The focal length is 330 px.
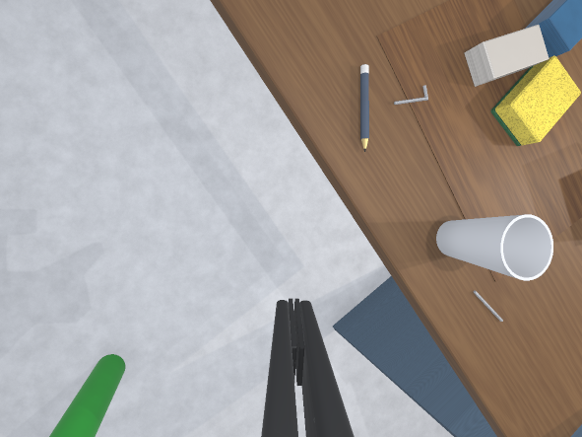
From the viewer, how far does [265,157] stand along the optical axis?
3.914 ft

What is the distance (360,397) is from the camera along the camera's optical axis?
52.21 inches

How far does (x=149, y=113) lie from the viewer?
3.543ft

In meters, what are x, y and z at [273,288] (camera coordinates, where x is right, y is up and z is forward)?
(-0.067, -0.252, 1.217)

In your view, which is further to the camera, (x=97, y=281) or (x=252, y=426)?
(x=252, y=426)

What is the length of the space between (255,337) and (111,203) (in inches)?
26.64

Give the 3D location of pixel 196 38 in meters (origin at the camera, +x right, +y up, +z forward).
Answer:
(-0.330, 0.624, 1.113)

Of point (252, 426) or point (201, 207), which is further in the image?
point (252, 426)

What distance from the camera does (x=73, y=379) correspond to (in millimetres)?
1047

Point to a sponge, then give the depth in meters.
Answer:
[536, 102], 0.438 meters

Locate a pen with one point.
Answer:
(364, 105)

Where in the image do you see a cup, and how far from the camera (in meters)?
(487,240), 0.357 meters

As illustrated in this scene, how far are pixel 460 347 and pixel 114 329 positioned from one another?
3.381 feet

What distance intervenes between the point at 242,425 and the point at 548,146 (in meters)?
1.225

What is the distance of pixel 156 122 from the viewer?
1087 millimetres

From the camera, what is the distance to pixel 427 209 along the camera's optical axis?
0.439 metres

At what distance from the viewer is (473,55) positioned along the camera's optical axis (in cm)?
43.4

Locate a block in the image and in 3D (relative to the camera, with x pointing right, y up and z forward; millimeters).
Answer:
(506,54), at (272, 207, 424)

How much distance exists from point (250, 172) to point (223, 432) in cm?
92.0

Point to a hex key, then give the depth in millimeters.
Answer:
(415,100), 424 millimeters

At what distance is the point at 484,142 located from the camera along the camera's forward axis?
1.504 ft
